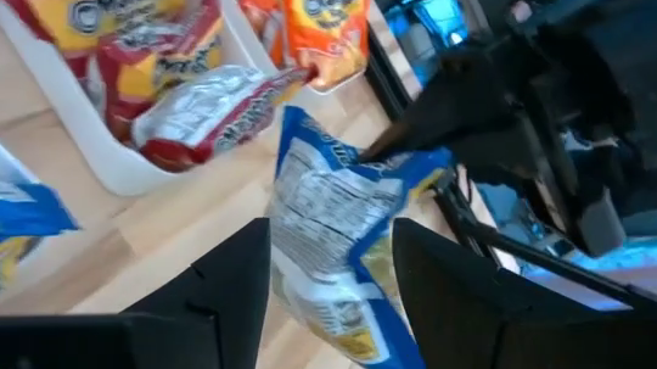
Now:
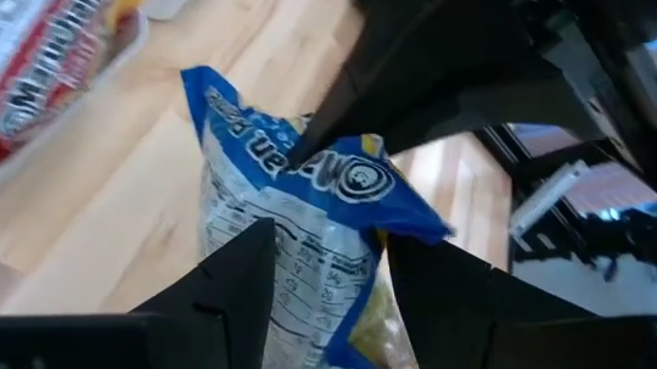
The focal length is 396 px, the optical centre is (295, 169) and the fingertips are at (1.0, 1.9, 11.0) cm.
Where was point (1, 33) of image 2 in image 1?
[227, 100]
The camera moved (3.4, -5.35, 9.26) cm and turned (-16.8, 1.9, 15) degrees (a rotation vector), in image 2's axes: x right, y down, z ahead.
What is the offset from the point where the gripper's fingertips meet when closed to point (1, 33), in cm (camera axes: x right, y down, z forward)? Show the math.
Same point in image 1: (227, 100)
Lens distortion: small
Corrected for the turn = (227, 100) rotated by (16.8, -1.9, -15) degrees = (173, -5)
Shift in x = 173 − 1 = 172 px
Pixels from centre = 173 − 295 = -122 px
Depth = (focal length × move right − pixels from centre × move ahead) / shift = (396 × 3.4 − (-122) × 9.26) / 172 = (1346.4 − (-1129.72)) / 172 = 2476.12 / 172 = 14.4 cm
Right of the camera ≈ -10.9 cm
Down from the camera ≈ -5.0 cm
Offset = (right, down, depth) − fingertips = (-10.9, -5.0, 14.4) − (1.0, 1.9, 11.0) = (-11.9, -6.9, 3.4) cm
Between the fingers? no
